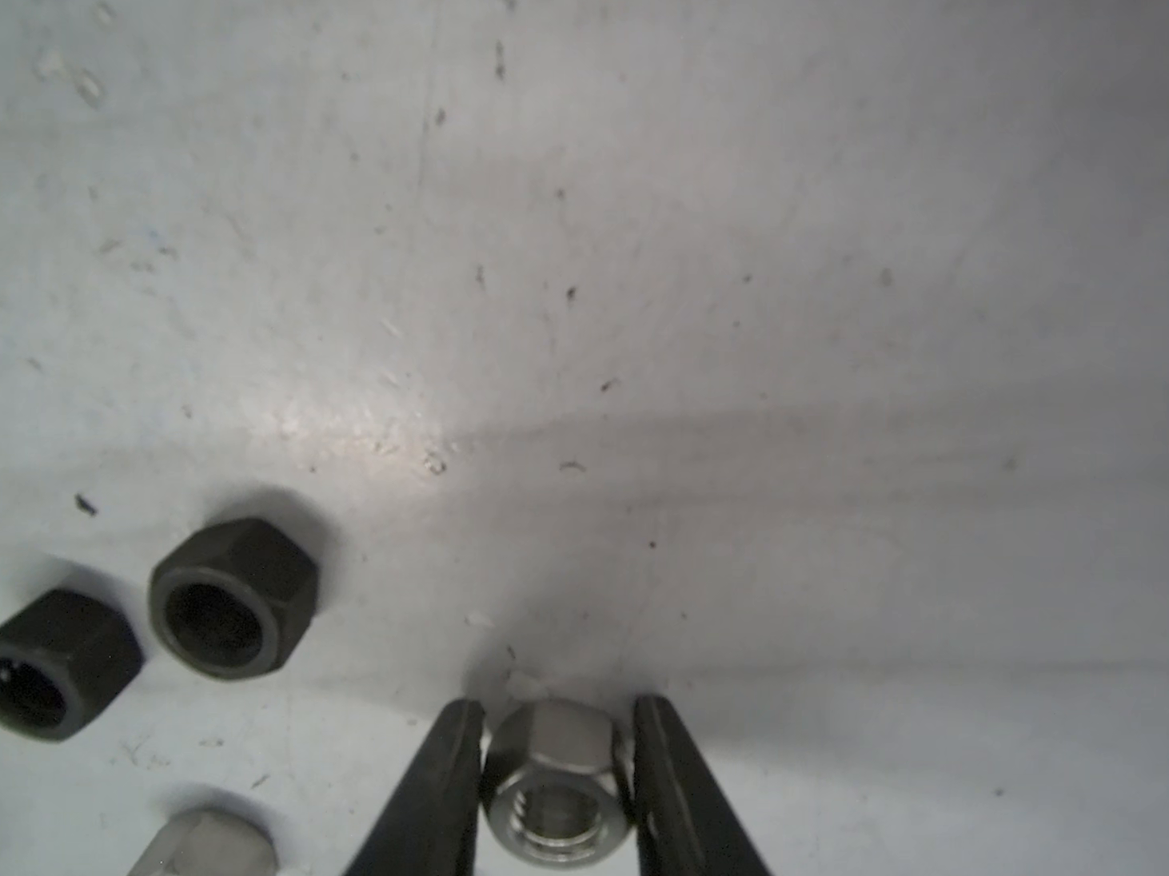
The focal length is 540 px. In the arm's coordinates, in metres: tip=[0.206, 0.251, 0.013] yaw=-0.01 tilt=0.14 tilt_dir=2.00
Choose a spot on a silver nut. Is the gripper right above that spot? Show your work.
Silver nut: at (557, 789)
Going straight down, the gripper lands at: (561, 729)
Error right in the image ≈ 0.000 m
Error up in the image ≈ -0.005 m
Image right, in the arm's axes = (cos(yaw), sin(yaw)) = (cos(-0.01), sin(-0.01)) = (1.000, -0.010)
Image up, in the arm's axes = (-sin(yaw), cos(yaw)) = (0.010, 1.000)
Move = error right × image right + error up × image up = 0.000 × (1.000, -0.010) + (-0.005) × (0.010, 1.000) = (0.000, -0.005) m
Goal = tip + move = (0.206, 0.251) + (0.000, -0.005) = (0.206, 0.246) m
Length of the move = √(0.000² + (-0.005)²) = 0.005 m
Lined up (within 0.02 m)? 0.005 < 0.02, so yes
